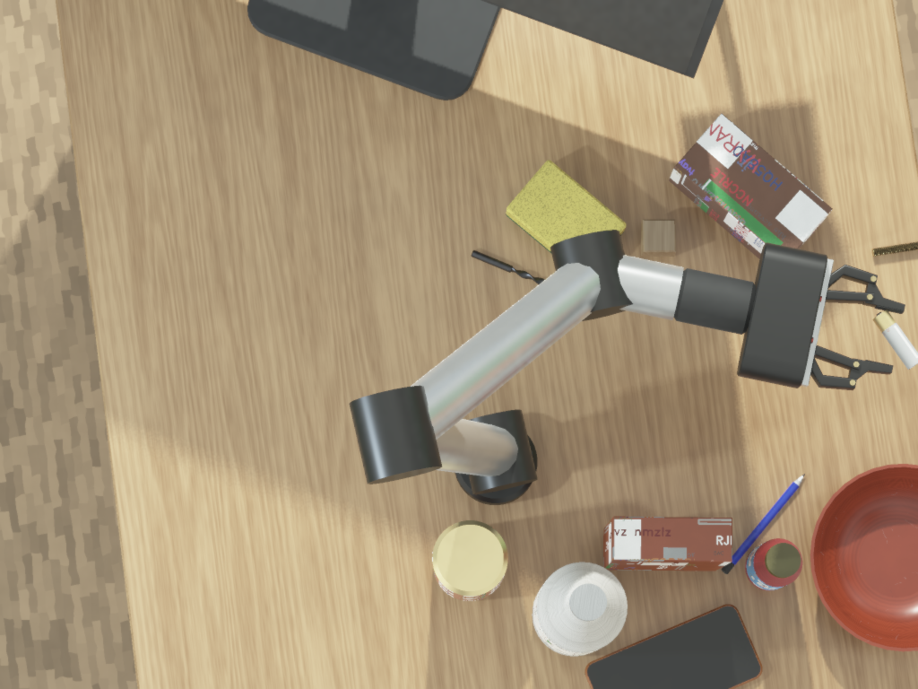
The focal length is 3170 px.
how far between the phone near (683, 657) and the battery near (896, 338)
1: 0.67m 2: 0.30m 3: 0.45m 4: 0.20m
3
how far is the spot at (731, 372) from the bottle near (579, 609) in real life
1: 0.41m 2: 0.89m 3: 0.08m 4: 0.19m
1
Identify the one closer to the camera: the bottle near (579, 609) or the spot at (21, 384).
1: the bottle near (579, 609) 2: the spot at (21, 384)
1
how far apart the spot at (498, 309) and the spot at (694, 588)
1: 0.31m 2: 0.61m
1
